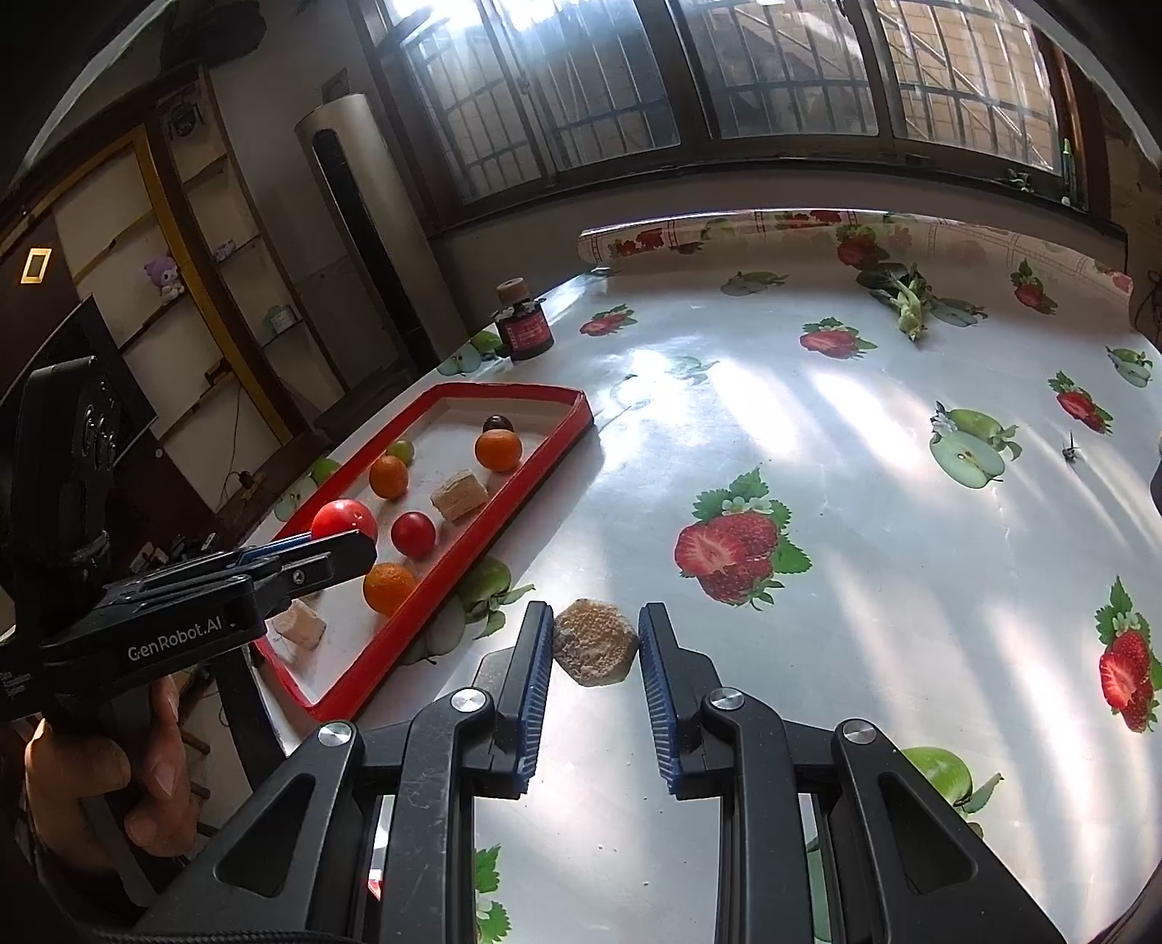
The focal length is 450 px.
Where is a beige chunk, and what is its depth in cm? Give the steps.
Pixel: (595, 640)
Opposite edges: (595, 600), (595, 685)
Size in the image = 685 - 600 = 85 px
Real size: about 2.3 cm
Depth = focal length * real size / size in the image = 450 * 2.3 / 85 = 12.2 cm
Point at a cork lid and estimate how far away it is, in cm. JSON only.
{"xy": [514, 290], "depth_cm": 45.5}
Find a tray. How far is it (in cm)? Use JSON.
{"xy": [348, 643], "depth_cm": 25.9}
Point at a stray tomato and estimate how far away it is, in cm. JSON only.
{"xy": [340, 515], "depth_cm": 17.2}
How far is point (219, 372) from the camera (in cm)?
144.5
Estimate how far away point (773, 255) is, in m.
0.52
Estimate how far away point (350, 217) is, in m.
1.43
